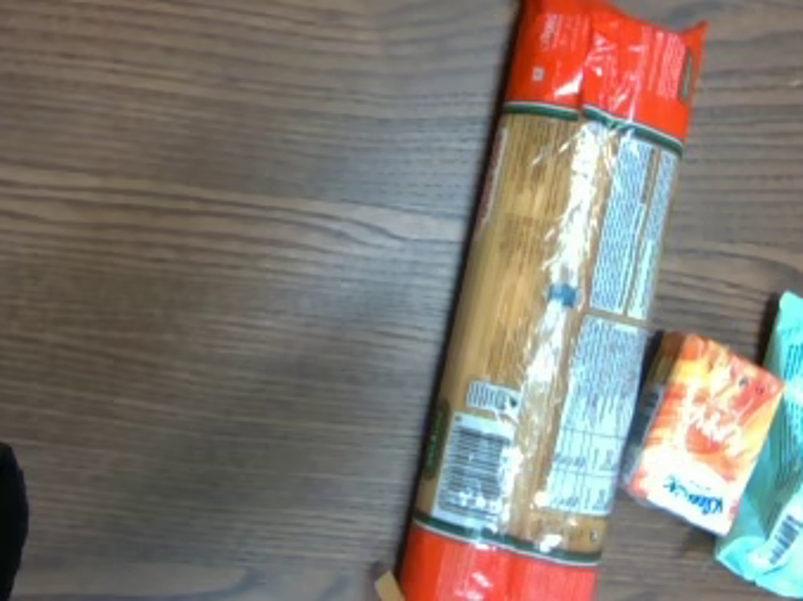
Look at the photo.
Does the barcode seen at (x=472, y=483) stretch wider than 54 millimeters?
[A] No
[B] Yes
[A]
